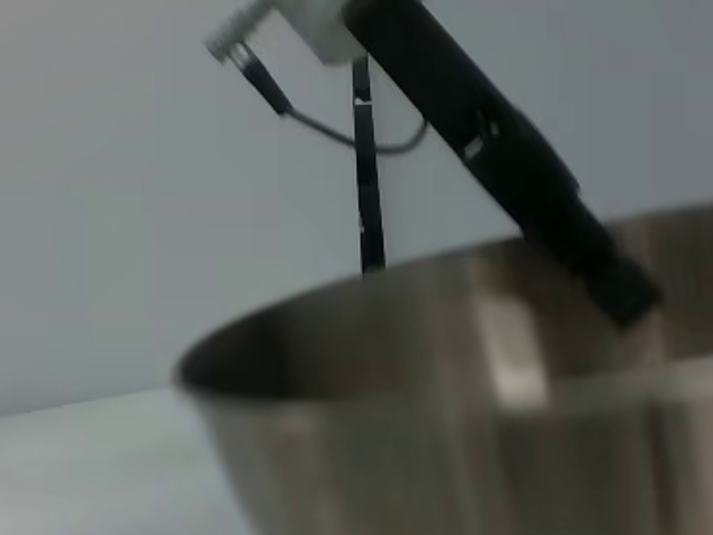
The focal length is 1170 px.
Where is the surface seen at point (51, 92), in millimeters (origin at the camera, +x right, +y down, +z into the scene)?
(-221, -127, 843)

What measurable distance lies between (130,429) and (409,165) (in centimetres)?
32.5

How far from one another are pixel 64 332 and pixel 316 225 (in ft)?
0.755

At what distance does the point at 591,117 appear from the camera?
0.781m

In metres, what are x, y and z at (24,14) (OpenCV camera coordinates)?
(-0.235, -0.179, 0.827)

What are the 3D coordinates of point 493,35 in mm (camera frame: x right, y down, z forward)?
(97, -165, 849)

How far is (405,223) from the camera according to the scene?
3.207 feet

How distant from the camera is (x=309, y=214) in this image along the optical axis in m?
0.971

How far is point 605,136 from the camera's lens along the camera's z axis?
2.538ft

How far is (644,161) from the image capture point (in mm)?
750

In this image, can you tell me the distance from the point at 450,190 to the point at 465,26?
127 millimetres

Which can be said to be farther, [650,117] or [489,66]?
[489,66]

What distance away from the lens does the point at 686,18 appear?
70.4 cm

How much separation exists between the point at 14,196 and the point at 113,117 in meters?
0.096

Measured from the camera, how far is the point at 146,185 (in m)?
0.891

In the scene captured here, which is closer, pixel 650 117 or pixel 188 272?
pixel 650 117

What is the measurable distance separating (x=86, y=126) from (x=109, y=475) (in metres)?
0.300

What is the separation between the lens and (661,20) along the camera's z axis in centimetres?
72.0

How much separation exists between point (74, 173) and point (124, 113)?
6.0 centimetres

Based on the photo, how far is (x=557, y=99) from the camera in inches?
31.68
